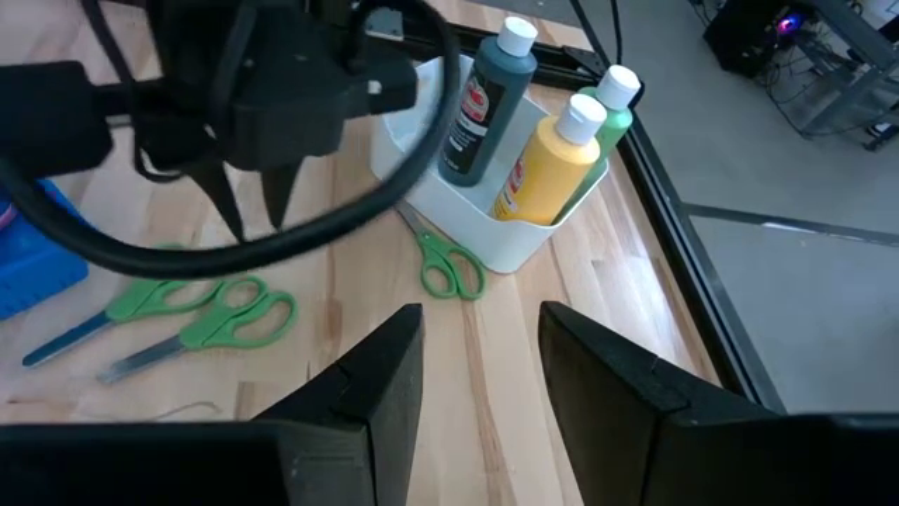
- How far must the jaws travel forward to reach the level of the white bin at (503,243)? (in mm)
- 262 millimeters.
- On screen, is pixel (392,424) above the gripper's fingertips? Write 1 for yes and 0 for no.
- 0.
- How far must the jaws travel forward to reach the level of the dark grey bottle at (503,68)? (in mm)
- 289 millimeters.
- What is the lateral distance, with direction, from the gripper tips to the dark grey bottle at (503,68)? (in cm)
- Right by 3.3 centimeters.
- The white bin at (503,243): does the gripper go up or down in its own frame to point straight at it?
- Down.
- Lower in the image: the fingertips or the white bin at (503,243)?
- The fingertips.
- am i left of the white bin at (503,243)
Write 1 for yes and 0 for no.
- 1
